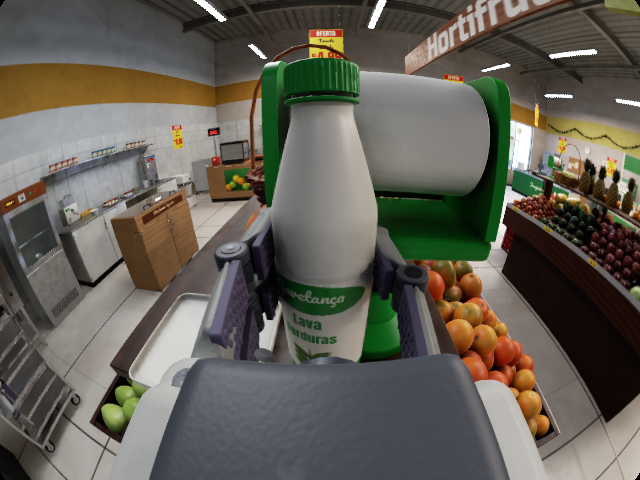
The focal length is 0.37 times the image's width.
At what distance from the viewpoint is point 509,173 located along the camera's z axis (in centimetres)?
699.0

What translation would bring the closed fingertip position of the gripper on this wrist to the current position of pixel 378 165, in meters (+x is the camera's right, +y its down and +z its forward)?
(0.037, -0.058, 0.021)

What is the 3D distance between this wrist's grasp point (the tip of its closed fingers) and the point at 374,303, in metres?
0.13

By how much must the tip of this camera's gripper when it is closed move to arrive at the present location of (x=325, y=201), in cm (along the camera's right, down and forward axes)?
(-0.1, -2.3, -4.2)

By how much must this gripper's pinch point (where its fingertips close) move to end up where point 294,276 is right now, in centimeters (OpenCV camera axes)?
(-1.4, 0.9, -2.5)

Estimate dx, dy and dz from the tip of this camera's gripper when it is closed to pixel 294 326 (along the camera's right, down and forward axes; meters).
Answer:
(-0.017, 0.039, -0.008)

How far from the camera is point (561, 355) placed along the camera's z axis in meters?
1.15

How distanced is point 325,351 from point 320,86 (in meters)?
0.13

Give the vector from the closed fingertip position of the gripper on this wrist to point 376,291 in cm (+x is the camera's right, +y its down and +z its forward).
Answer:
(5.6, 4.5, 10.5)

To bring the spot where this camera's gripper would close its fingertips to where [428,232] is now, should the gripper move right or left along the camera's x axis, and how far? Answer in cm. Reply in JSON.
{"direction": "right", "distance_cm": 8.2}

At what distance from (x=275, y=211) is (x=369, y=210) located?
40 millimetres

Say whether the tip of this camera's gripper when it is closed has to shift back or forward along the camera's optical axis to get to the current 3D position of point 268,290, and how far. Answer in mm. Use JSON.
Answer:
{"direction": "back", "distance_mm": 22}

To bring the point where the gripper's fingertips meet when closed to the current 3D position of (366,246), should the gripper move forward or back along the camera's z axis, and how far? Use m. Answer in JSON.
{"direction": "back", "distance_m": 0.028}

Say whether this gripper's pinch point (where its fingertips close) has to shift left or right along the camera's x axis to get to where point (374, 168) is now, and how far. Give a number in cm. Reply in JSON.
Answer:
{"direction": "right", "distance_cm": 3.5}

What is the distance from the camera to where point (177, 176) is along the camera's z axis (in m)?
4.50

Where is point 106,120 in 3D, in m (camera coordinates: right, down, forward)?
(-3.643, -2.039, 2.534)

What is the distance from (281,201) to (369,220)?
3.8cm

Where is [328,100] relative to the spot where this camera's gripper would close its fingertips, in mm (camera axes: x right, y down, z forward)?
(1, -61, -52)

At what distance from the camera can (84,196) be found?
236.0 centimetres

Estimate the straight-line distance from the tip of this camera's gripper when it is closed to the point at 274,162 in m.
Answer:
0.07
